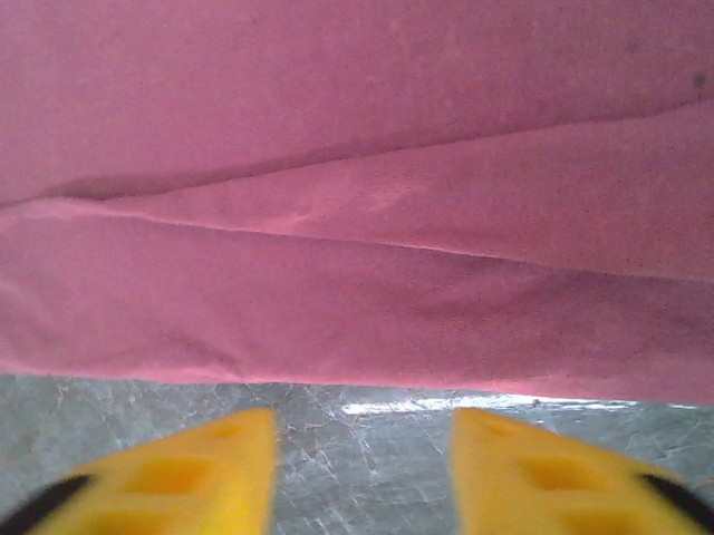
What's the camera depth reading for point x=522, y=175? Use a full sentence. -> Along the camera's viewing axis, point x=522, y=175 is 13.5 centimeters out.
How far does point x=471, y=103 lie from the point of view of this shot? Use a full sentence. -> The image puts point x=471, y=103 at a depth of 13.6 centimeters.
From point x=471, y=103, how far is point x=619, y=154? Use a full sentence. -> The vector from point x=471, y=103 to point x=619, y=154 has a length of 4.6 centimeters.
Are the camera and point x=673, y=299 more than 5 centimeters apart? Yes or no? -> Yes.
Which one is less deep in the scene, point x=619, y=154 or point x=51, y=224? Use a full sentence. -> Of point x=51, y=224 and point x=619, y=154, the one nearer the lens is point x=619, y=154.
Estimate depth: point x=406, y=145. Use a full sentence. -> Measured from the camera, point x=406, y=145 is 14.8 centimeters away.
